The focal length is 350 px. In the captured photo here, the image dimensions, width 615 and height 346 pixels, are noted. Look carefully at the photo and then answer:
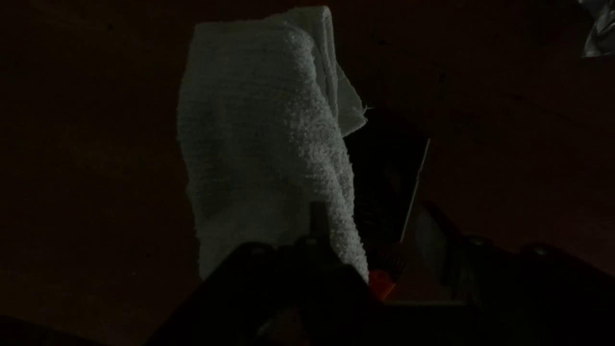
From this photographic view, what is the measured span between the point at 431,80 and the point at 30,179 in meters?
0.437

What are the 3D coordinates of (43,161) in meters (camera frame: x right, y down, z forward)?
(-0.285, -0.014, 0.379)

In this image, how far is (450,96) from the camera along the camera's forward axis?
0.348 m

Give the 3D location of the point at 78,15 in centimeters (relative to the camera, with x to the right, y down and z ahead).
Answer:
(-21.5, -14.9, 32.9)

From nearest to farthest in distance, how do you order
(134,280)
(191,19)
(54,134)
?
(191,19), (54,134), (134,280)

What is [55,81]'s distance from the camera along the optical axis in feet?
1.148

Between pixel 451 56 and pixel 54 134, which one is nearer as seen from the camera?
pixel 451 56

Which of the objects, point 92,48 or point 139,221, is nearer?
point 92,48

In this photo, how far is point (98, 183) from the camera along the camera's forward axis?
386 mm

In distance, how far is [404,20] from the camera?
1.068 ft

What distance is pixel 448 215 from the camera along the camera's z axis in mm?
390

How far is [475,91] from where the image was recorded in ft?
1.133

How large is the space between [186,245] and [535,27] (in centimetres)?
42.2

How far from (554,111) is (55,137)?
1.674 feet

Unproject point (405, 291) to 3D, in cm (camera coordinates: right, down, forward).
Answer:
(11.6, 14.0, 42.2)

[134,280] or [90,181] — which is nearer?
[90,181]

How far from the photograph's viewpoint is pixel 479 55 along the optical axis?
0.334m

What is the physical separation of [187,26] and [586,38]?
37.1 cm

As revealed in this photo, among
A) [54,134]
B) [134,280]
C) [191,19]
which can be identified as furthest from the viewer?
[134,280]

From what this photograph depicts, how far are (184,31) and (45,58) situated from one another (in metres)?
0.141

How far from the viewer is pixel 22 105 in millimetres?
359

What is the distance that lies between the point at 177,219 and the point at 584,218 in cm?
45.0

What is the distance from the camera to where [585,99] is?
346 mm
